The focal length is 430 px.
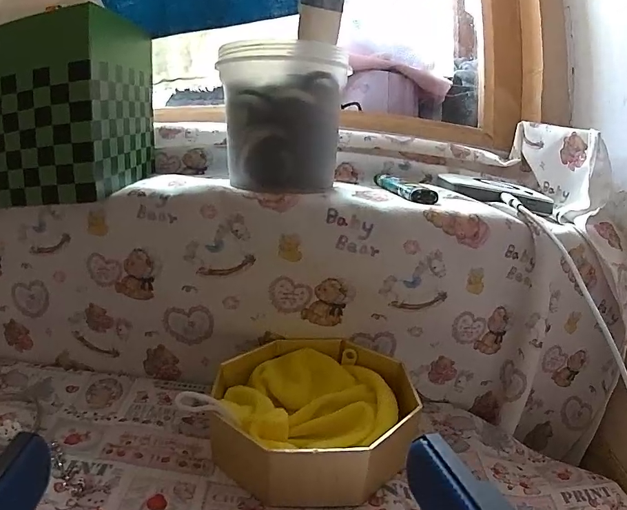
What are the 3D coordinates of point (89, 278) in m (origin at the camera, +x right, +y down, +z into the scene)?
(-0.159, 0.014, 0.272)

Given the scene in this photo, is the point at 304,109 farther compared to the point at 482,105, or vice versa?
the point at 482,105

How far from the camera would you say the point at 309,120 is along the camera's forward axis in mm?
272

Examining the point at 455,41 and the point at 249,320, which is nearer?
the point at 249,320

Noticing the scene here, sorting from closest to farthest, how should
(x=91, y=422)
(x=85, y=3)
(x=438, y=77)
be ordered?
1. (x=85, y=3)
2. (x=91, y=422)
3. (x=438, y=77)

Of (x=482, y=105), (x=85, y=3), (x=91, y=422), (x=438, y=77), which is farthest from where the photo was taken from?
(x=438, y=77)

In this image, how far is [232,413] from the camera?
0.678ft

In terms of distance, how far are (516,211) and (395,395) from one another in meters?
0.158

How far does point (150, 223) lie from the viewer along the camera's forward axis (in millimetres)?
264

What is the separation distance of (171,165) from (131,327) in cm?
15.3

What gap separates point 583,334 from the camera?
30.0 cm

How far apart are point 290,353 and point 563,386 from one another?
24.6 cm

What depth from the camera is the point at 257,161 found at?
0.278 metres

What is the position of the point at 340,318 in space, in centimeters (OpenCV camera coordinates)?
(1.9, 4.4, 29.1)

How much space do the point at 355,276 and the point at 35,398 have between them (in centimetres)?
24.5

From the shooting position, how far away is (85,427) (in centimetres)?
22.8

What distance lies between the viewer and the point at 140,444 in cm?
22.2

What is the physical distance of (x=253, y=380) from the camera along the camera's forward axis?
268 mm

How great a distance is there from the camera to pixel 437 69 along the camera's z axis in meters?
0.450

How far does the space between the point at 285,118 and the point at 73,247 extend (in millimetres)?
172

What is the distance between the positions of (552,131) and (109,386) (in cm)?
43.3

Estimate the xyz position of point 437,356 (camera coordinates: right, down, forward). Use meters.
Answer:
(0.094, 0.072, 0.300)

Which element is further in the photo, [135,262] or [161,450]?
[135,262]
